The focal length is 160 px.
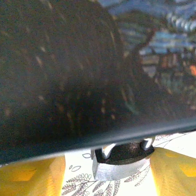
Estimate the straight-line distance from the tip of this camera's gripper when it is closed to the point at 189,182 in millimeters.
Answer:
47

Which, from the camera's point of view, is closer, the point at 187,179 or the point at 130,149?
the point at 187,179

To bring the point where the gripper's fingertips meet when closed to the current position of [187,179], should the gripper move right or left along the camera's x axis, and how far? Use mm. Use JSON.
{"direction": "right", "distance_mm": 28}

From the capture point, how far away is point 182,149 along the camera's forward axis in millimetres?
116

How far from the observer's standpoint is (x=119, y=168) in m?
0.08

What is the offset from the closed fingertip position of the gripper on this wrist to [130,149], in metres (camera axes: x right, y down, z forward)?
(0.011, -0.009, -0.015)

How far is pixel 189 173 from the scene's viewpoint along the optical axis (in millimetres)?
71

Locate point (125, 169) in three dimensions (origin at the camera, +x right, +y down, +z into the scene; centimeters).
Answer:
(1.4, 3.6, 8.0)

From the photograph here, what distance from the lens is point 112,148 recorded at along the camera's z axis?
0.07 meters

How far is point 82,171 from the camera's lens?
0.334ft

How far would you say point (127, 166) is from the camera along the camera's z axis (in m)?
0.08

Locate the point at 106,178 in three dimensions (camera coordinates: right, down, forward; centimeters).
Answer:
(0.4, 4.3, 8.4)

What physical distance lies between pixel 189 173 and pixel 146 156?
0.02 m

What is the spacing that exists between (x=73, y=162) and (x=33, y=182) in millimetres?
44

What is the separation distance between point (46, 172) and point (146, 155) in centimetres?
4.9

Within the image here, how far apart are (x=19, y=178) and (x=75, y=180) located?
0.04 metres

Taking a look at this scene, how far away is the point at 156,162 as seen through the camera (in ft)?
0.25

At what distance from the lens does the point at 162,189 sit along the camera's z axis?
0.230ft

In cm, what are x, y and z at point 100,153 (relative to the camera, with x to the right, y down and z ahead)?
(0.1, 2.7, 7.7)

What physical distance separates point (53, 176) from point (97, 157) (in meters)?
0.02

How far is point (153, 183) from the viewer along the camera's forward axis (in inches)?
4.25

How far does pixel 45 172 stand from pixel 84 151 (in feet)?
0.13

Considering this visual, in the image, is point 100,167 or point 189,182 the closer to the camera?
point 189,182
